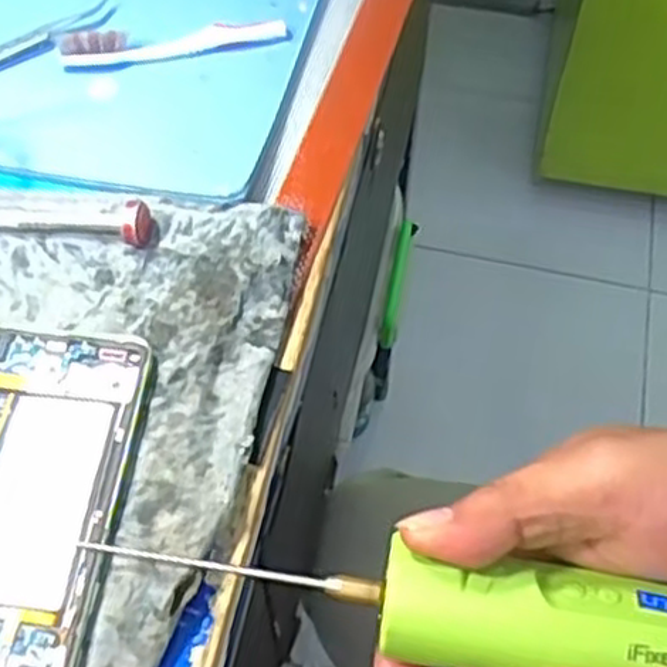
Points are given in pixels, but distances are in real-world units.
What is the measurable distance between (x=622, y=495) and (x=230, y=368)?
0.480ft

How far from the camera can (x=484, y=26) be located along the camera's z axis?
169.3 centimetres

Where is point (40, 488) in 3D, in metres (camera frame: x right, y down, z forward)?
(-0.098, 0.052, 0.311)

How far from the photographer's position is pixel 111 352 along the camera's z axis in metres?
0.342

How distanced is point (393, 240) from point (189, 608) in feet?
1.448

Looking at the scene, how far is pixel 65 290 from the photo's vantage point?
1.189 feet

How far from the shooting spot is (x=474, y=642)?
0.284 m

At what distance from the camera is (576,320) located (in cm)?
142.3

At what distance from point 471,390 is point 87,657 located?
123.8cm

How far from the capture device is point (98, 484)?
1.033 ft

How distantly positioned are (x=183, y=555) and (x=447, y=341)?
46.12 inches

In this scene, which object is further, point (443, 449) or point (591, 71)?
point (443, 449)

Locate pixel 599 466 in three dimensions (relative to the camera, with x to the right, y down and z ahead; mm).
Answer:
(76, 38, 278)

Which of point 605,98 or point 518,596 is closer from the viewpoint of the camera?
point 518,596

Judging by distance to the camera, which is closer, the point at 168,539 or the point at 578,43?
the point at 168,539

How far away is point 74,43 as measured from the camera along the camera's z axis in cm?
41.1

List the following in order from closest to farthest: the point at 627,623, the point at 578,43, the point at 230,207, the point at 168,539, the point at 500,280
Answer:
the point at 627,623 → the point at 168,539 → the point at 230,207 → the point at 578,43 → the point at 500,280

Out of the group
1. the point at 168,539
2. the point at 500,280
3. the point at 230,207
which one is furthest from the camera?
the point at 500,280

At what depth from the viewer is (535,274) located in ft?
4.549

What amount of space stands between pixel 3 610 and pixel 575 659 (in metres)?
0.172

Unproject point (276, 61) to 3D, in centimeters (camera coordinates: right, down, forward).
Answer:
(-2.7, -12.9, 43.2)

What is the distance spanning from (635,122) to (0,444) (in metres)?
1.103

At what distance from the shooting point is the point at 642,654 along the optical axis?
0.275 metres
